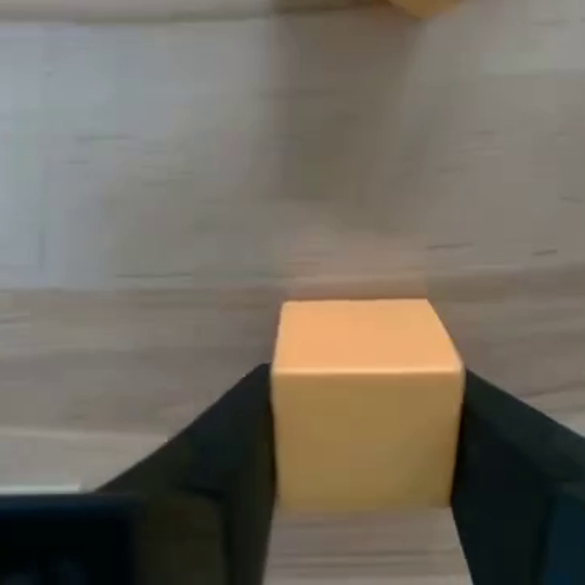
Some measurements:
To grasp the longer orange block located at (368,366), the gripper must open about three centimetres.
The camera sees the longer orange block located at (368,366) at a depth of eight centimetres.
